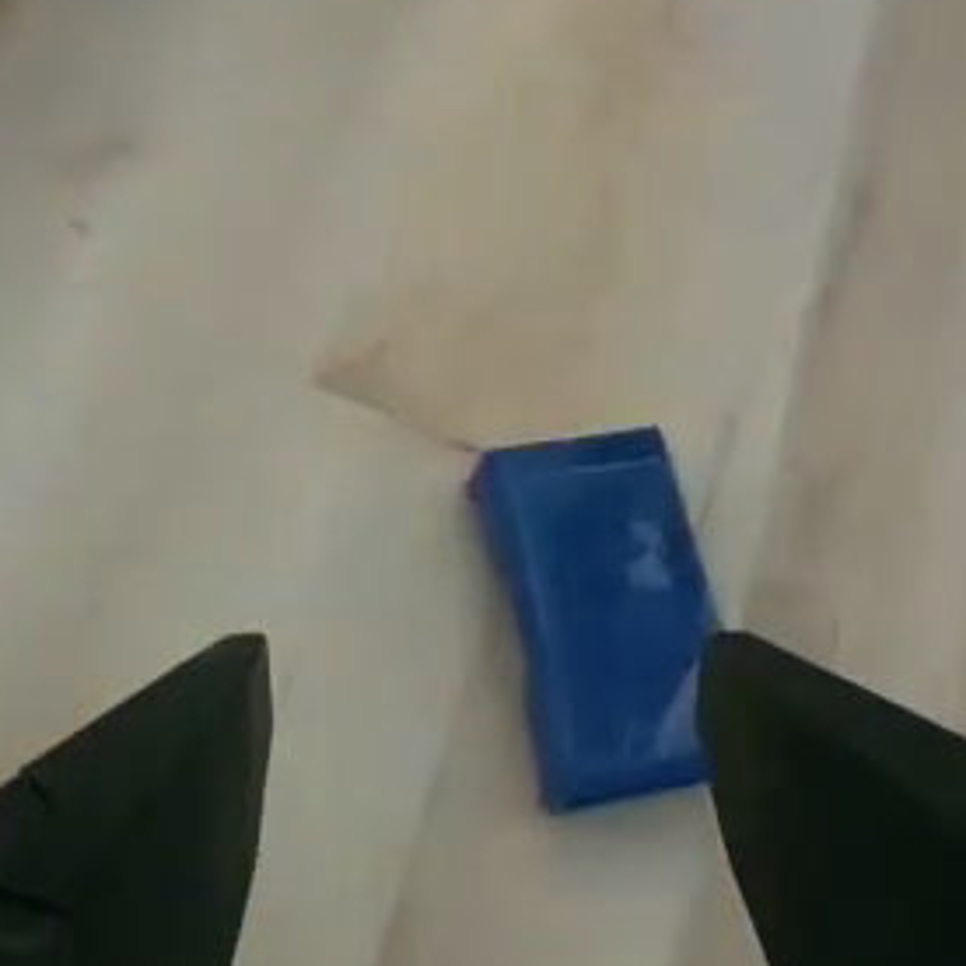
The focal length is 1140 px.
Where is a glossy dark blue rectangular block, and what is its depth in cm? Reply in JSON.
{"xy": [586, 530], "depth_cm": 19.8}
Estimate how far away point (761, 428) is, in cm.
23.1
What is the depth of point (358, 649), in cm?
19.9
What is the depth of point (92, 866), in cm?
6.2
